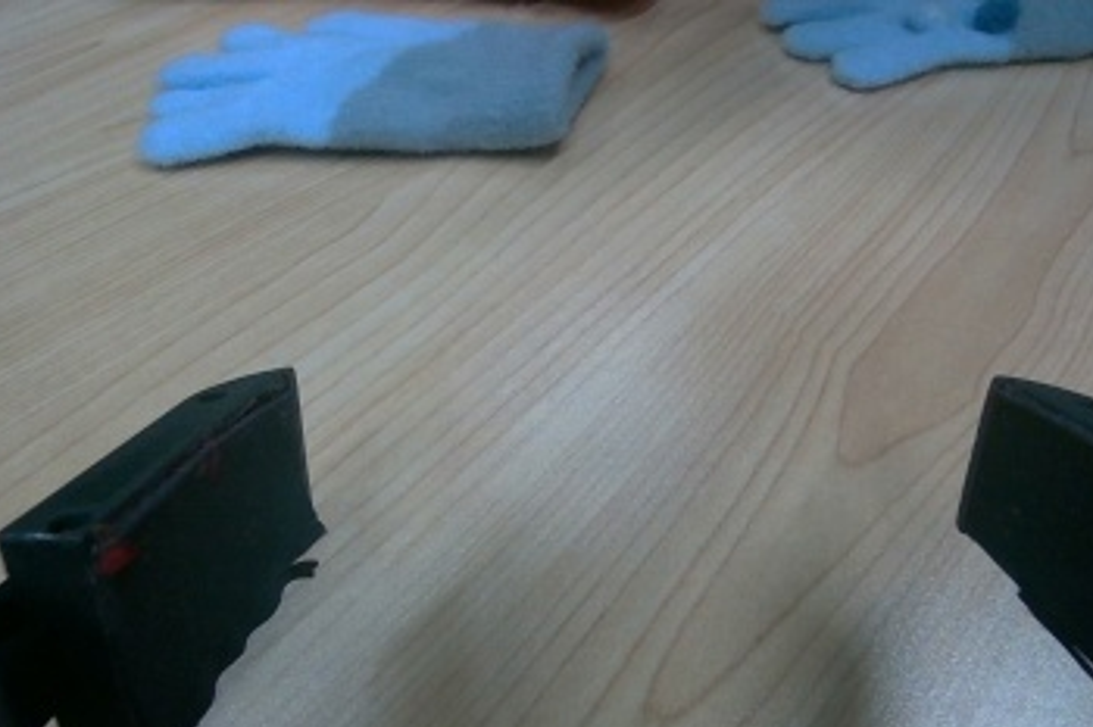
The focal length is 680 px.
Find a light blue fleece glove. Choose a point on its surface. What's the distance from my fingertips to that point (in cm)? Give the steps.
Where the fingertips would meet: pixel (629, 420), depth ≈ 11.4 cm
Light blue fleece glove: pixel (404, 85), depth ≈ 19.2 cm
Ahead = object depth − fingertip depth = 19.2 − 11.4 = 7.8 cm
Right of the fingertips ≈ -5.7 cm
Down from the fingertips ≈ -9.0 cm
Total distance = √(ahead² + right² + down²) = √(7.8² + (-5.7)² + (-9.0)²) = 13.2 cm
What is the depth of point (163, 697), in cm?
6.3
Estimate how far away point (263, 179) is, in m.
0.188
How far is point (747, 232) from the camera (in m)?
0.169
